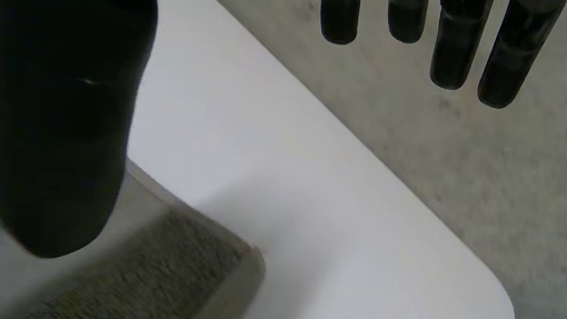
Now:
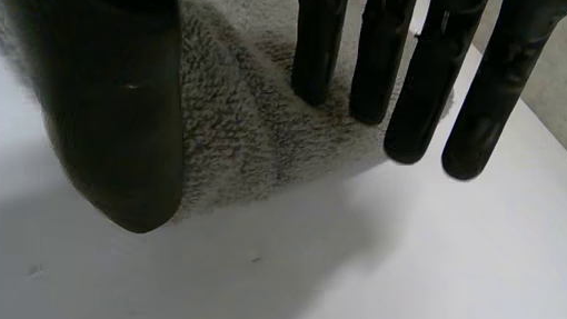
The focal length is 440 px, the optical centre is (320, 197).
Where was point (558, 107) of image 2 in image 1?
[355, 107]
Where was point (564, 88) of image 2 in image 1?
[356, 87]
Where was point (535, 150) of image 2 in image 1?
[319, 159]
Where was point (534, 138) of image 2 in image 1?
[322, 144]
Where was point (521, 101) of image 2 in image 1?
[319, 104]
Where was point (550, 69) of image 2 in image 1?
[341, 69]
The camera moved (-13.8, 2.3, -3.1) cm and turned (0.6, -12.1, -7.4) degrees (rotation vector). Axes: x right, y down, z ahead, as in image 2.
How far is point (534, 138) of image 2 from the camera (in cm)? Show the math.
In image 1: (322, 144)
Lens distortion: small
Corrected for the turn = (322, 144) rotated by (-0.6, 12.1, 7.4) degrees = (423, 154)
Disparity in x = 423 − 534 = -111 px
Pixels from centre = 423 − 320 = 103 px
Depth = (focal length × move right − pixels from centre × move ahead) ÷ disparity = (440 × (-13.8) − 103 × (-3.1)) ÷ (-111) = (-6072 − (-319.3)) ÷ (-111) = -5752.7 ÷ (-111) = 51.8 cm
